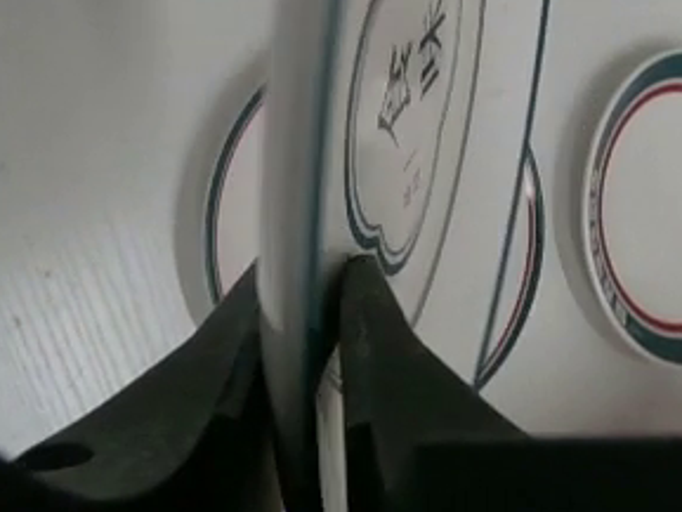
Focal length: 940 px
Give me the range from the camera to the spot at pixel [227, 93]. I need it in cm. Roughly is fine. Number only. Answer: 38
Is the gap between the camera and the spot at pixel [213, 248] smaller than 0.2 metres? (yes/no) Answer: no
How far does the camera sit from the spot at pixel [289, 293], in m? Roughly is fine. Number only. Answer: 0.11
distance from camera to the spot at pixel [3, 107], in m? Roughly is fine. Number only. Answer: 0.34
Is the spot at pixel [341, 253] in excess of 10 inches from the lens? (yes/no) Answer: no
